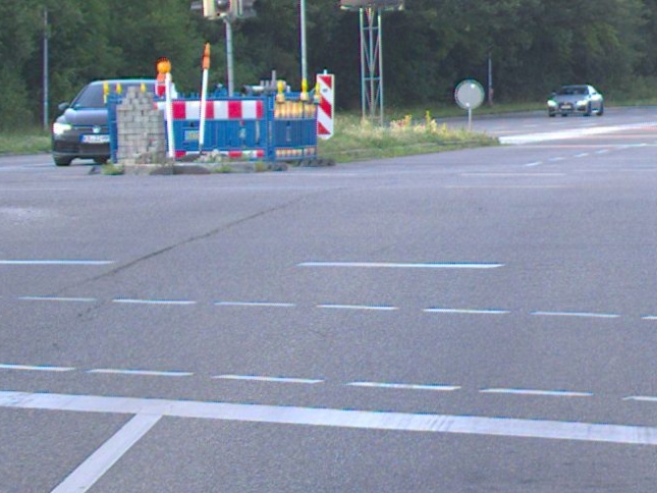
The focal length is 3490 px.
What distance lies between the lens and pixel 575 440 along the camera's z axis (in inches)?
535

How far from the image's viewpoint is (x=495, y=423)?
14173 millimetres

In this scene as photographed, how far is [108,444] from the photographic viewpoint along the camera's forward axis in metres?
13.7

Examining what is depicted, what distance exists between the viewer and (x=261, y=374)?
16.4 metres

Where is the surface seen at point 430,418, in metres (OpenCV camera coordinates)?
(0.42, 0.70, 14.44)

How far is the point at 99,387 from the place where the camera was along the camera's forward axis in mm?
15808

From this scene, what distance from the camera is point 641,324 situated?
61.5 ft

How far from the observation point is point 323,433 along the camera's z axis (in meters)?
13.9

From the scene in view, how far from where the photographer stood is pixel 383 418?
14.4 m

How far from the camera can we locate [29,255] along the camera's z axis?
25.8 m

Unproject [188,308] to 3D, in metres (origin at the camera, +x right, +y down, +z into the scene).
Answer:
(-0.80, 0.35, 20.27)
